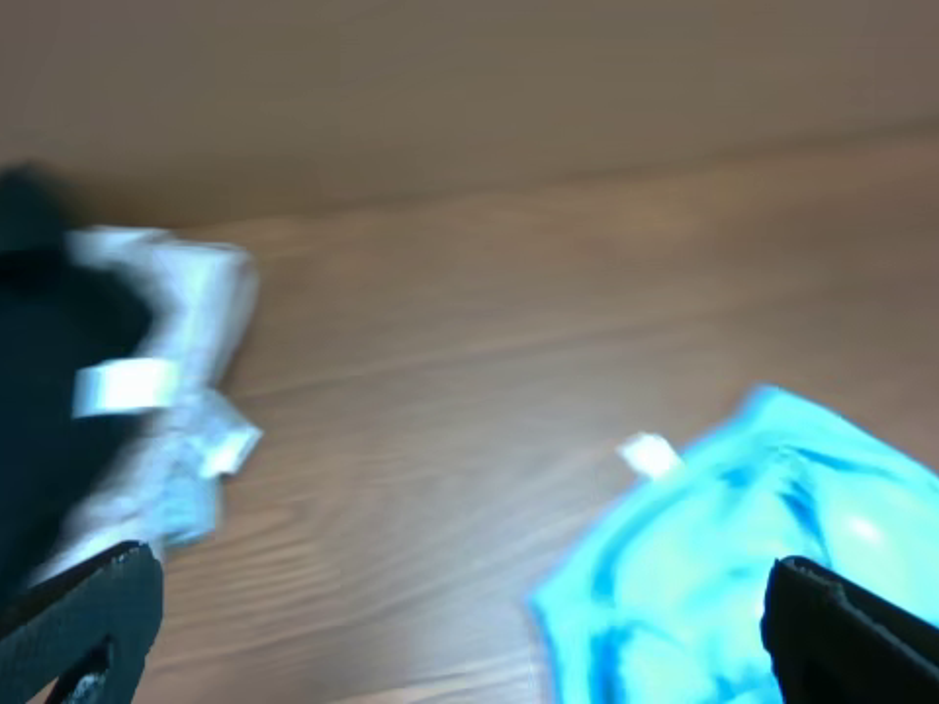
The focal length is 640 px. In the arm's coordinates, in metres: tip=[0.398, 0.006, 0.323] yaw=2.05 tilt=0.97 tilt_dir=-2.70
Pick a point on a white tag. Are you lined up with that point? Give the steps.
White tag: at (124, 384)
Where the gripper would land if it went straight down: (432, 676)
Gap right in the image ≈ -0.171 m
Gap up in the image ≈ 0.131 m
Image right, in the arm's axes = (cos(yaw), sin(yaw)) = (cos(2.05), sin(2.05)) = (-0.461, 0.887)
Image up, in the arm's axes = (-sin(yaw), cos(yaw)) = (-0.887, -0.461)
Move = gap right × image right + gap up × image up = -0.171 × (-0.461, 0.887) + 0.131 × (-0.887, -0.461) = (-0.037, -0.212) m
Target = tip + move = (0.398, 0.006) + (-0.037, -0.212) = (0.361, -0.206) m
Distance to move = √((-0.037)² + (-0.212)²) = 0.215 m
Lined up (within 0.02 m)? 0.215 ≥ 0.02, so no
